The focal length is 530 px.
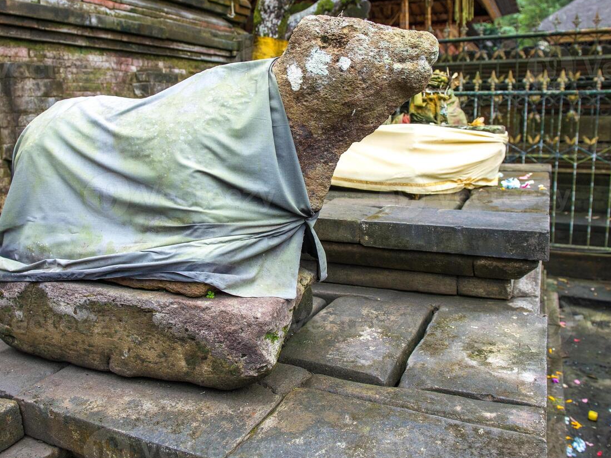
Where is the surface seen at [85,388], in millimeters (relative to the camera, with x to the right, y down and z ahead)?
(-918, 665, 2225)

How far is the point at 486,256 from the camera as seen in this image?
316 cm

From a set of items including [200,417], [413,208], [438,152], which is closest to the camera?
[200,417]

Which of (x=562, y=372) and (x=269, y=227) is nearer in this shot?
(x=269, y=227)

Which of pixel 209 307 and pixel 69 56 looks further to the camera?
pixel 69 56

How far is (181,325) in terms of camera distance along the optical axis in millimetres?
2049

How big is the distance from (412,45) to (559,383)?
2.38m

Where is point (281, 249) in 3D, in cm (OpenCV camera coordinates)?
(-11, 9, 236)

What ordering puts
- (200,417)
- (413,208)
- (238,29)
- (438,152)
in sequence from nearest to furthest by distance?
(200,417) → (413,208) → (438,152) → (238,29)

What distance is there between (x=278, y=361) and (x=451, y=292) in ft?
4.52

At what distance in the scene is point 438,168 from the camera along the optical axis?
4.52 meters

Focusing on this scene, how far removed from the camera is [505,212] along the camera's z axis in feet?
12.3

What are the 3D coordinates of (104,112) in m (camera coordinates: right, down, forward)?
(-0.96, -0.56, 2.51)

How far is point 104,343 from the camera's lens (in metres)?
2.23

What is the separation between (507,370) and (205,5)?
5.82 meters

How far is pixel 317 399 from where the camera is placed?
2.12 meters

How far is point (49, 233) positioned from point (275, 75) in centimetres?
125

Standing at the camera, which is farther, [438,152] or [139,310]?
[438,152]

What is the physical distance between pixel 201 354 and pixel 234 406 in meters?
0.24

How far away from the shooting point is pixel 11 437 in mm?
2153

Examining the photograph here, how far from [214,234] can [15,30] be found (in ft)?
10.6

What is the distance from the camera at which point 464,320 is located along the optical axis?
2.98 m

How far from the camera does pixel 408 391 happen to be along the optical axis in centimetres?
224
